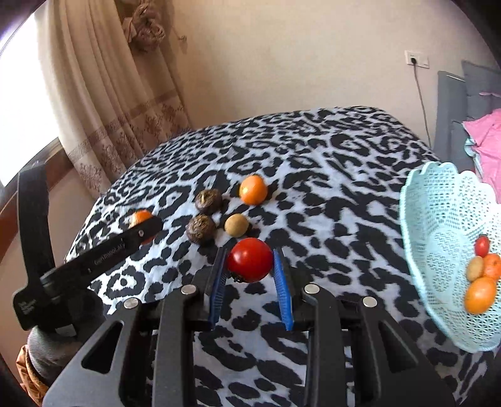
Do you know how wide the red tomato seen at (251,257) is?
1.1 in
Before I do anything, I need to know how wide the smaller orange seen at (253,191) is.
1.5 in
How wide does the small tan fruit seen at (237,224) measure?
1.0 in
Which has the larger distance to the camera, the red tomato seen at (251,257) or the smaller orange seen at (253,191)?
the smaller orange
